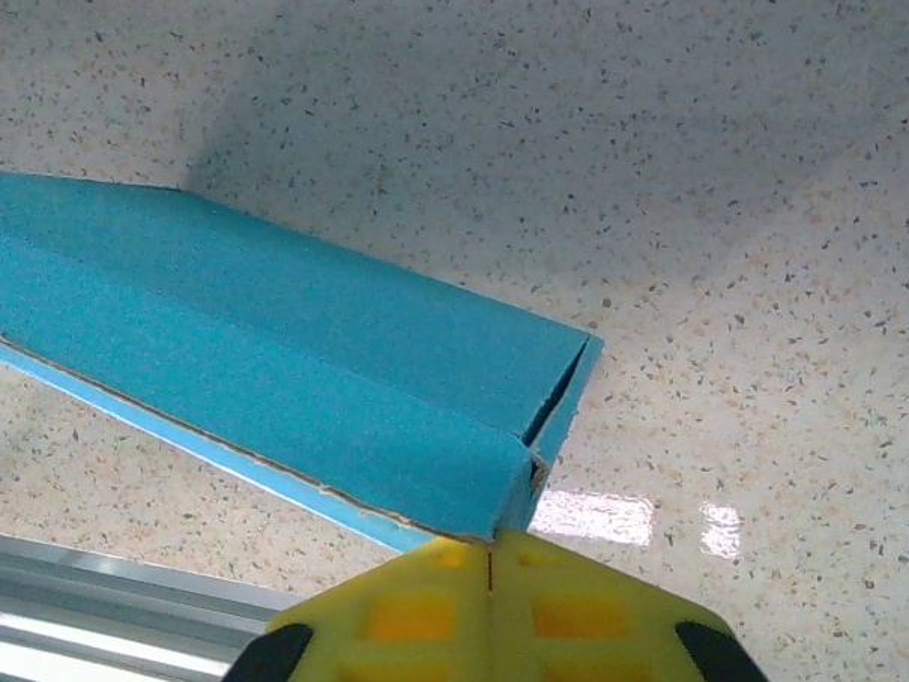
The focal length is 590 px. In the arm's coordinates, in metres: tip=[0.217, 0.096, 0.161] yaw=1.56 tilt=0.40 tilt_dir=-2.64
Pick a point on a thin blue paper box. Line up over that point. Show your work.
Thin blue paper box: pixel (401, 403)
Spot straight below the gripper: (566, 385)
Offset right in the image ~ -0.020 m
Offset up in the image ~ 0.021 m, after correcting for the viewing angle (in raw pixels, the point is below the landing spot)
Image right, in the arm's axes = (cos(yaw), sin(yaw)) = (cos(1.56), sin(1.56)) = (0.011, 1.000)
Image up, in the arm's axes = (-sin(yaw), cos(yaw)) = (-1.000, 0.011)
Move = offset right * image right + offset up * image up = -0.020 * (0.011, 1.000) + 0.021 * (-1.000, 0.011) = (-0.021, -0.020) m
Target = tip + move = (0.217, 0.096) + (-0.021, -0.020) = (0.196, 0.076) m
Distance to move = sqrt((-0.021)**2 + (-0.020)**2) = 0.029 m
Already lined up (within 0.02 m)? 0.029 >= 0.02, so no
